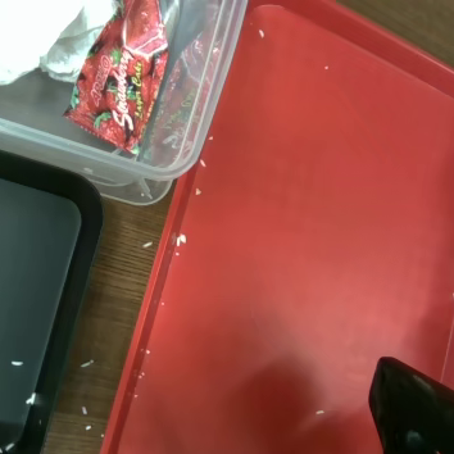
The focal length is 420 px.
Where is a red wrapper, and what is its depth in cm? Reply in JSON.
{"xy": [125, 66], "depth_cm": 27.3}
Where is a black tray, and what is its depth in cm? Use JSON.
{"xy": [33, 216], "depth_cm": 26.7}
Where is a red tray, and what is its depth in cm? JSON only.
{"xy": [323, 276], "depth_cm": 33.0}
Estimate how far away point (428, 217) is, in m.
0.365
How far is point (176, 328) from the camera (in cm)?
29.2
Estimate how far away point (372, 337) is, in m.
0.343
